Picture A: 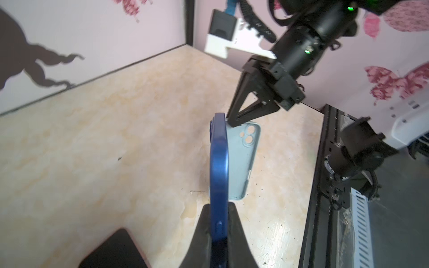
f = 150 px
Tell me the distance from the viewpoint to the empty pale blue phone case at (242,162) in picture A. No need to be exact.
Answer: About 28 cm from the camera.
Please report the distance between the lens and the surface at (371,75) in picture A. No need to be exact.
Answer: It's roughly 51 cm from the lens.
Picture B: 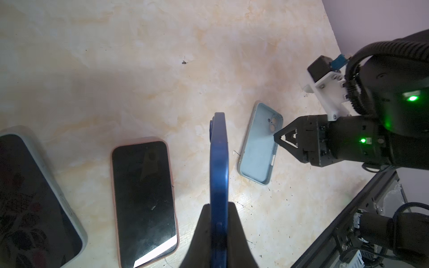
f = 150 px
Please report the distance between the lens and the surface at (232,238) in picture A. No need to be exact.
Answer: Roughly 6 cm.
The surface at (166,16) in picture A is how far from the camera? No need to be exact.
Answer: 66 cm.
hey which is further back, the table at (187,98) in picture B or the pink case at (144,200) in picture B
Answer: The table is farther.
